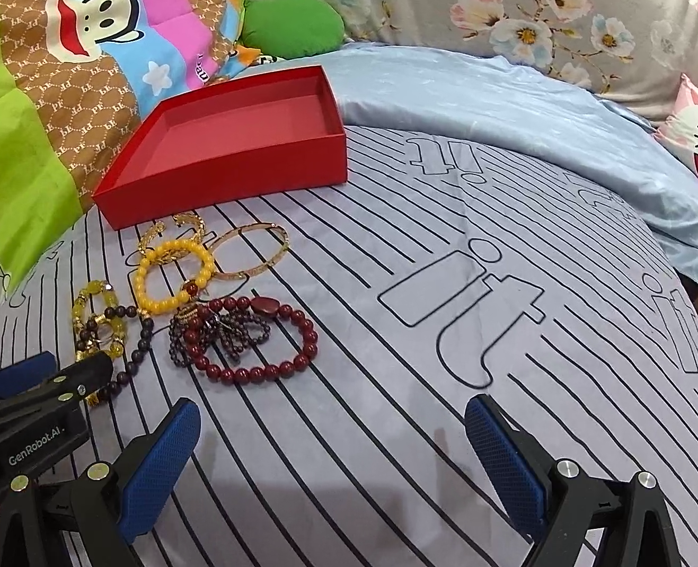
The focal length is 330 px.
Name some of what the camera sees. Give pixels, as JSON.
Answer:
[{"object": "dark red bead bracelet", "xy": [268, 341]}]

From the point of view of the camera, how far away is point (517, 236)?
0.773 ft

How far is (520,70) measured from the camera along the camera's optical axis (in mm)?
772

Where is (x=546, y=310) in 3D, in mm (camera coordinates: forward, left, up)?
(181, -125, -14)

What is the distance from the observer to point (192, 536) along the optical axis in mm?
97

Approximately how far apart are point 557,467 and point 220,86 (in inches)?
20.08

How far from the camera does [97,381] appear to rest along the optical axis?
0.129 m

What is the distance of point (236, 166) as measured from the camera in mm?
247

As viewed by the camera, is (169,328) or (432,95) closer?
(169,328)

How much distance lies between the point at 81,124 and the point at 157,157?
128 mm

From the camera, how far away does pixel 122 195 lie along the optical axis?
0.238 meters

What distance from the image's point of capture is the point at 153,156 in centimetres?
35.2

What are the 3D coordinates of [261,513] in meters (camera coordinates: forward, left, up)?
(0.108, 0.036, -0.094)

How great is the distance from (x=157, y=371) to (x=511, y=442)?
0.566 feet

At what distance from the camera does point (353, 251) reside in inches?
8.64

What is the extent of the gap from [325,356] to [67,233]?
335mm

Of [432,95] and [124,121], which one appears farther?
[432,95]
